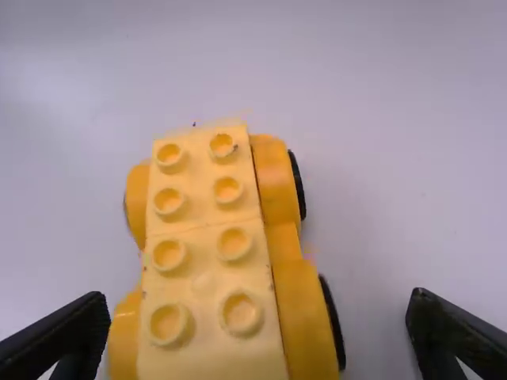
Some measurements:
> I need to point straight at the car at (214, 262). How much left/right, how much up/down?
Slide 1.0 cm to the left and 2.5 cm up.
